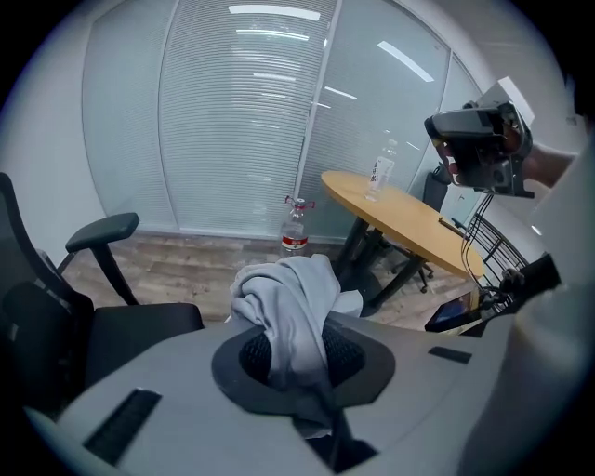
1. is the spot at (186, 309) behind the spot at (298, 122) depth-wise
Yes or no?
No.
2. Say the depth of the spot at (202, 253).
41.2 inches.
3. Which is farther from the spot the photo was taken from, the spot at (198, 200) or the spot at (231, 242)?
The spot at (231, 242).
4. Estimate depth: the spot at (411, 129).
30.7 inches.
